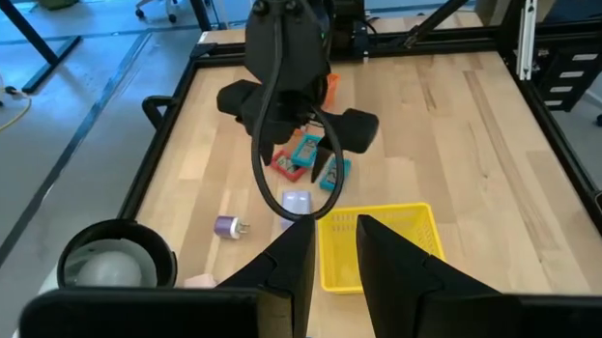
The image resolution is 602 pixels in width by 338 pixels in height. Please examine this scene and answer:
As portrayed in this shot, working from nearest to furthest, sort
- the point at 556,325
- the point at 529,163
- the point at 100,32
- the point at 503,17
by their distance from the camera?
the point at 556,325
the point at 529,163
the point at 503,17
the point at 100,32

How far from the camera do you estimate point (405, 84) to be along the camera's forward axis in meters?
0.670

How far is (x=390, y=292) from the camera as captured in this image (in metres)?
0.072

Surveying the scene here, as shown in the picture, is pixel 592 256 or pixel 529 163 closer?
pixel 592 256

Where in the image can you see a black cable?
(256, 151)

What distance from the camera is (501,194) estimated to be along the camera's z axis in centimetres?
48.3

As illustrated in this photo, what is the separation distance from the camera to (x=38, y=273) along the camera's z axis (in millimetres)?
1429

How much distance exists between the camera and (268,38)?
0.239 metres

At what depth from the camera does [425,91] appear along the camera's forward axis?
0.650 m

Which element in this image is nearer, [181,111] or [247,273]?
[247,273]

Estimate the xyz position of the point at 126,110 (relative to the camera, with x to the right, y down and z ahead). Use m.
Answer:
(-1.193, -0.398, 2.140)

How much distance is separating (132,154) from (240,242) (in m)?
1.655

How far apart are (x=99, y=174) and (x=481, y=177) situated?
1.930 m

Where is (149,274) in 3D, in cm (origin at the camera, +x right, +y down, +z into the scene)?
(-17.7, 12.3, 36.2)

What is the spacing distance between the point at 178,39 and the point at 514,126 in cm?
278.2

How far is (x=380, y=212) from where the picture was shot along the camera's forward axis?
0.439 meters

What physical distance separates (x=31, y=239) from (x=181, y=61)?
5.131 ft

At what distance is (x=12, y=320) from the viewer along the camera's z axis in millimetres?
1307
